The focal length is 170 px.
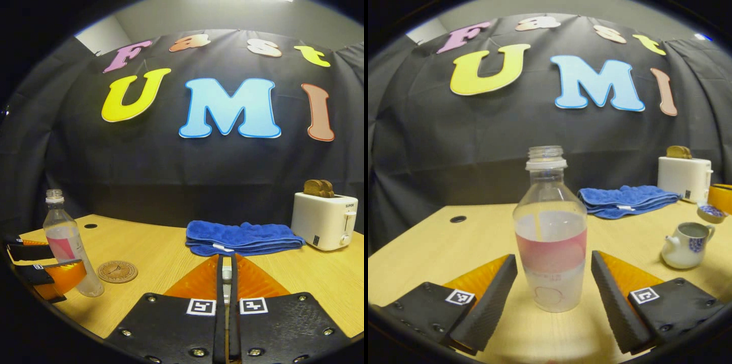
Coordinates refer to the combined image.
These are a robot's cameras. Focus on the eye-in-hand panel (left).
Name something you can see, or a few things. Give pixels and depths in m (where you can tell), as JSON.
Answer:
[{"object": "towel", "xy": [239, 237], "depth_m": 0.405}, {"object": "round coaster", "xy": [118, 271], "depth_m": 0.264}, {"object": "water bottle", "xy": [65, 242]}]

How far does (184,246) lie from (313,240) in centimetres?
36.4

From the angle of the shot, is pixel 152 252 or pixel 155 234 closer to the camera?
pixel 152 252

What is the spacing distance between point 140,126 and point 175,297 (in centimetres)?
65.6

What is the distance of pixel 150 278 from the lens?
0.257 metres

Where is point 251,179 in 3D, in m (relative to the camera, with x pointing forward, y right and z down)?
(0.524, 0.238, -0.008)

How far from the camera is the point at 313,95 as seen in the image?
43.9 centimetres

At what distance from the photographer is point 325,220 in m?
0.265

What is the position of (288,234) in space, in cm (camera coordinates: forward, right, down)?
(37.1, 29.9, 17.6)

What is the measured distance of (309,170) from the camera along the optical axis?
0.469 meters

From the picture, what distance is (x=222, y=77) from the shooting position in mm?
551

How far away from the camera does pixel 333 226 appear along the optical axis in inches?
9.54

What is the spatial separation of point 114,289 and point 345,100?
1133 millimetres

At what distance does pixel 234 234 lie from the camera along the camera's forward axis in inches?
16.87

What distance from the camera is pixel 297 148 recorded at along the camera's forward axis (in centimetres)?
47.7

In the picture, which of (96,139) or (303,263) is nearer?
(303,263)

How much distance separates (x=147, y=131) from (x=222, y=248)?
0.537 metres

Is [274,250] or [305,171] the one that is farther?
[305,171]
